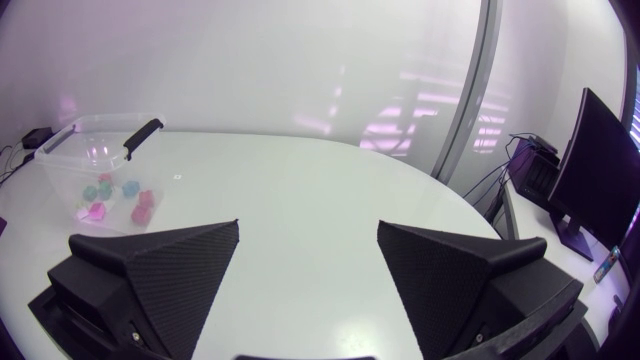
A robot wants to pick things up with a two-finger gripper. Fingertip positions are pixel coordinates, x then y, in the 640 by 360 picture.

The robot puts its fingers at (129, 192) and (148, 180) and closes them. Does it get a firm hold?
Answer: No

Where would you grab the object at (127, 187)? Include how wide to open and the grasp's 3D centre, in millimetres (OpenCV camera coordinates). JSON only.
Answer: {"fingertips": [[118, 194], [144, 183]], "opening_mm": 73, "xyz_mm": [-415, 48, 406]}

